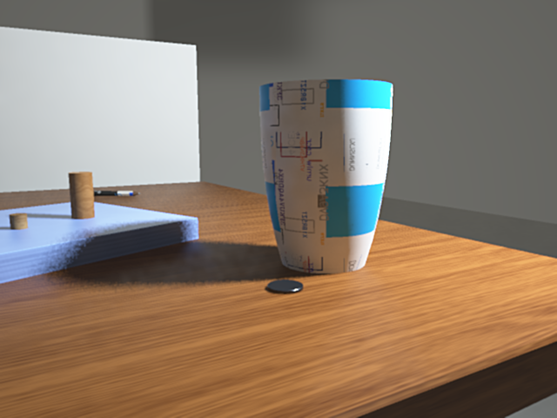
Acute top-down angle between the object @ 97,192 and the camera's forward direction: 86 degrees
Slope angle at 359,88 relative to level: 90 degrees
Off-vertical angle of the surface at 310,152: 4 degrees
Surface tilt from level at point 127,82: 90 degrees
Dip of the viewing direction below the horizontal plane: 9 degrees
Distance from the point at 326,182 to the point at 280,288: 69 mm
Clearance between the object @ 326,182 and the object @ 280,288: 24 mm
